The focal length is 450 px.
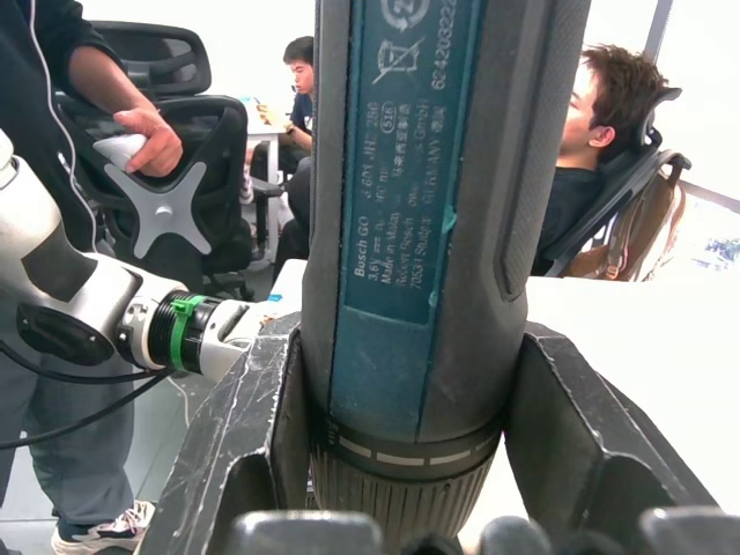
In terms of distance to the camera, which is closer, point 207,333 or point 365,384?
point 365,384

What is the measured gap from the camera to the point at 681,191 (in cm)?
102.4

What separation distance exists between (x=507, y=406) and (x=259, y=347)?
4.5 cm

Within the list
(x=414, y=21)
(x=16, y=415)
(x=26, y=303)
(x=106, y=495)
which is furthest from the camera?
(x=106, y=495)

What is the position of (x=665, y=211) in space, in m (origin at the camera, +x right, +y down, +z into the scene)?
(0.667, -0.148, 1.017)

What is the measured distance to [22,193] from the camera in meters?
0.290

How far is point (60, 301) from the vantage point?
1.048ft

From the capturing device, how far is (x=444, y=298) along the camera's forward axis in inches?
2.43

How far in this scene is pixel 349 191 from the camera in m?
0.061

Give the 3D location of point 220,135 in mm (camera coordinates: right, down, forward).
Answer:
(-380, -353, 1133)

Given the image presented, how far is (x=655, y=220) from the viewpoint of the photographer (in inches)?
40.70

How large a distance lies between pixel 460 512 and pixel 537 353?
0.036 m

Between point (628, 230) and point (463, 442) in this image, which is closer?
point (463, 442)

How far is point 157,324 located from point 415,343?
0.310 m

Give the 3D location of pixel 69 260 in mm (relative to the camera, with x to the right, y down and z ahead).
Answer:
(-216, -11, 321)

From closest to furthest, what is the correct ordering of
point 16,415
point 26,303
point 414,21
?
point 414,21, point 26,303, point 16,415

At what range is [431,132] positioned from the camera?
0.186 feet

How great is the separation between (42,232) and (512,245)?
13.43 inches

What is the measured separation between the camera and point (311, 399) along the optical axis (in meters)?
0.077

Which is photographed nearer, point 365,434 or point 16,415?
point 365,434

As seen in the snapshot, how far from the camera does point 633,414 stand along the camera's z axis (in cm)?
6.2

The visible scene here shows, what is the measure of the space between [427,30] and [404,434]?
0.057m
